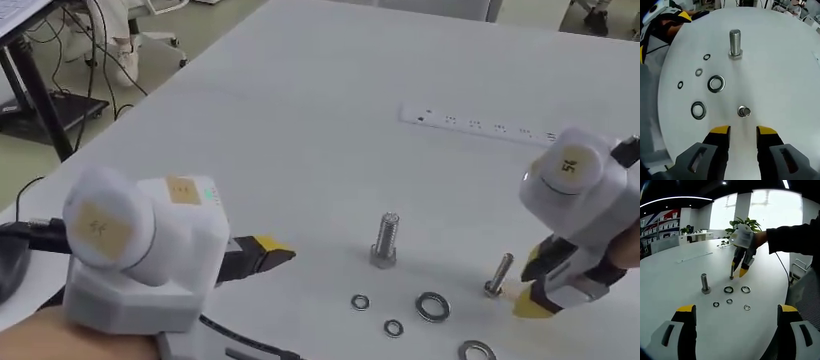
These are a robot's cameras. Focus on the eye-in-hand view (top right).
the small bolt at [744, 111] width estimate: 1 in
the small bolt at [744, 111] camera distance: 5 in
